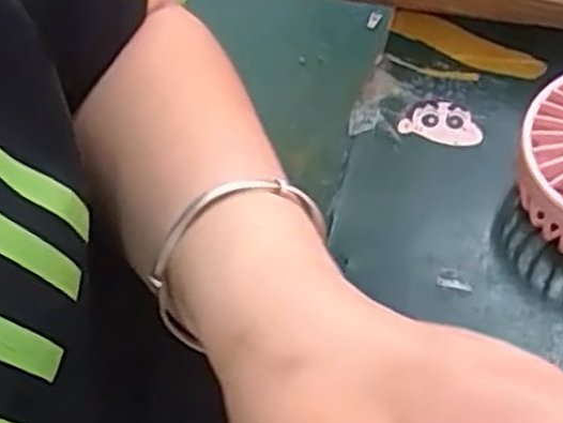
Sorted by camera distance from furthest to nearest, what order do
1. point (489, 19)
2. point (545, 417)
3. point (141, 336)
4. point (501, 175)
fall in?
point (489, 19)
point (501, 175)
point (141, 336)
point (545, 417)

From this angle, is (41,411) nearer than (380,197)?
Yes

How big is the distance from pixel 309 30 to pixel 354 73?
0.143m

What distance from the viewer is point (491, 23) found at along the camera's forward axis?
1.298 ft

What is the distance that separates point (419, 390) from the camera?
0.584ft

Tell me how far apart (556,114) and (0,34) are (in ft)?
0.696

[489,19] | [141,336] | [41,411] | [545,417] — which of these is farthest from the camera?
[489,19]

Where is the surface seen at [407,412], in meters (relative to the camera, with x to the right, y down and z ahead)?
(0.029, 0.047, 0.175)

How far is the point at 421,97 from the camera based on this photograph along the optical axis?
37.9cm

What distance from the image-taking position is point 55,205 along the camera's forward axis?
25.2 cm

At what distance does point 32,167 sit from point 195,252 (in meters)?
0.058

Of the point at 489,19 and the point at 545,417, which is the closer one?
the point at 545,417

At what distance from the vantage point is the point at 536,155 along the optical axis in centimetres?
30.5

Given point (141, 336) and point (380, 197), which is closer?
point (141, 336)

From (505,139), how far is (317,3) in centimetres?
118.9

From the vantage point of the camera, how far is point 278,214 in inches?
10.00

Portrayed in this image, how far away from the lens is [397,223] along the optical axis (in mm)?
345

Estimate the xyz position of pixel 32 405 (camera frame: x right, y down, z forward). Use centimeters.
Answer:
(-7.4, 5.8, 23.5)

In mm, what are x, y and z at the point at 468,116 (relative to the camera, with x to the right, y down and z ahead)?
(92, -47, 368)

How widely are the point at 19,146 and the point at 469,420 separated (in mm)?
157

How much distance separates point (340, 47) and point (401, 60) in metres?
1.117

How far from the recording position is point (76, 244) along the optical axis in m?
0.258

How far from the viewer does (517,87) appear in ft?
1.257
